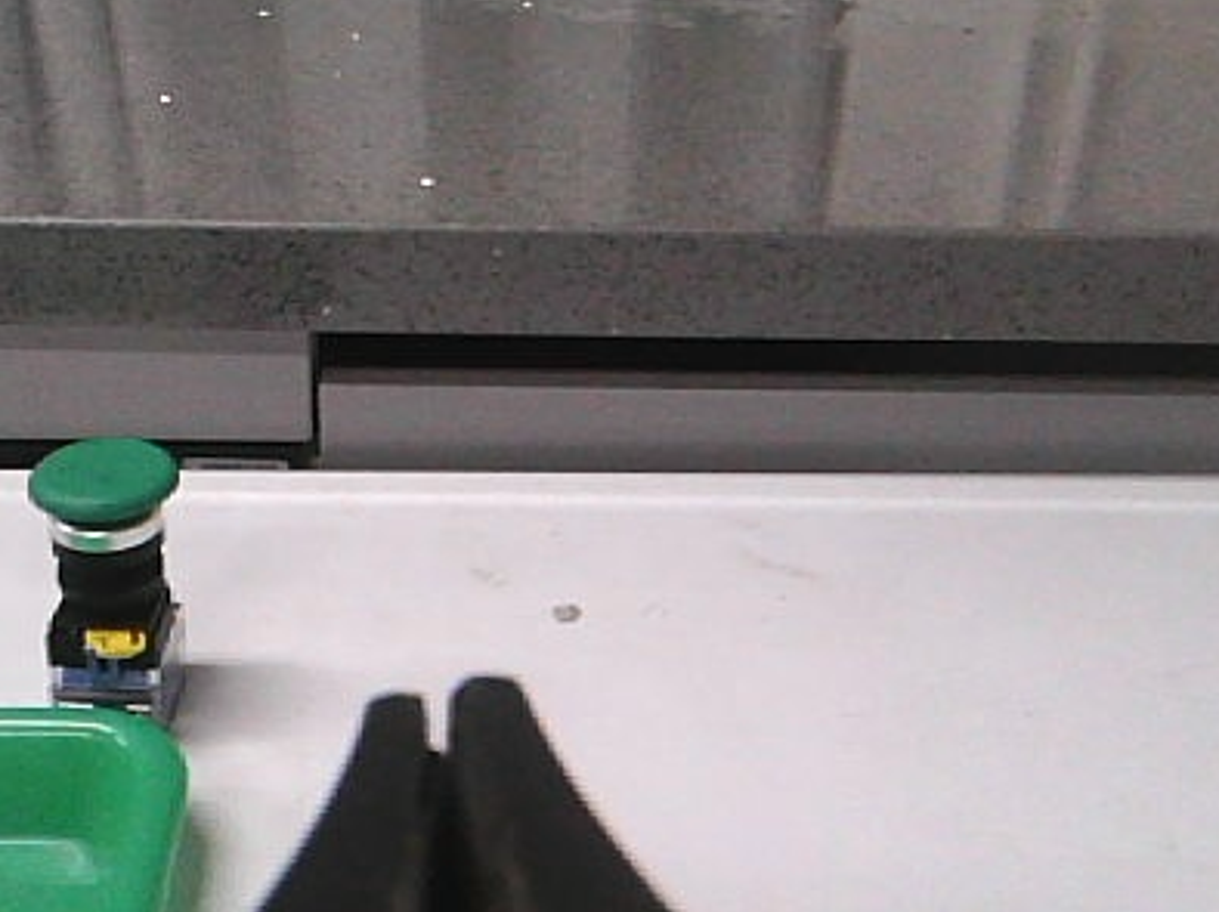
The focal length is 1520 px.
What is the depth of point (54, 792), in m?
0.383
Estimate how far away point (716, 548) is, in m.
0.515
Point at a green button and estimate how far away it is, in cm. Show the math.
Position in the image: (100, 483)
Edges: (29, 483), (174, 483)
Span in pixels = 174 - 29 = 145 px
Actual span ≈ 3.7 cm
Depth = focal length × actual span / span in pixels = 1520 × 3.7 / 145 = 38.8 cm
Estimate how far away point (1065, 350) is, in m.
0.553
